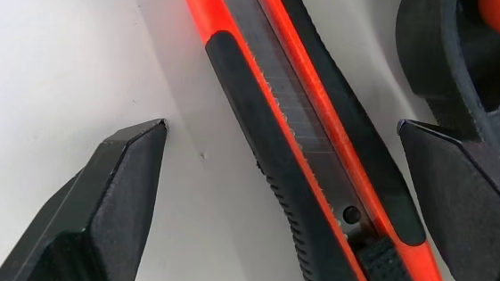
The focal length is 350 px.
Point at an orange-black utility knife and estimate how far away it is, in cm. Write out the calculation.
Position in the image: (334, 178)
Endpoints: (245, 136), (351, 91)
Size in the image = √((351 − 245)² + (136 − 91)²) = 115 px
True size ≈ 3.1 cm
Distance from the camera = focal length × true size / size in the image = 350 × 3.1 / 115 = 9.4 cm
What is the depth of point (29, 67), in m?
0.099
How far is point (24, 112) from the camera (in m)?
0.098
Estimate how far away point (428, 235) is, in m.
0.104
